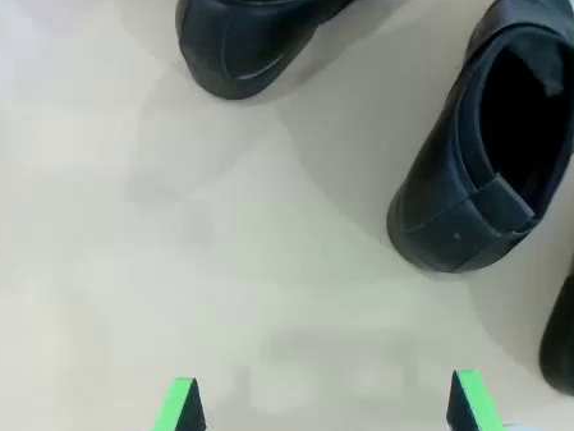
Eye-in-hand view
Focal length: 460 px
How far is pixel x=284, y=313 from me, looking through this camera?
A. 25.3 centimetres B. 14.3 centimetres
A
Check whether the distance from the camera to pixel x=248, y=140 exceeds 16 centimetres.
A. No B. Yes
B
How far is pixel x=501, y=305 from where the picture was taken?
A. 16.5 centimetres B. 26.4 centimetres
B
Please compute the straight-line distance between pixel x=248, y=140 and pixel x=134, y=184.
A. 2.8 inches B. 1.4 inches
A
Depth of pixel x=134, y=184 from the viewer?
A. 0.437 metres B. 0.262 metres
B
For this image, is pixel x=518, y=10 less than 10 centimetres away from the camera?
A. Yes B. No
B
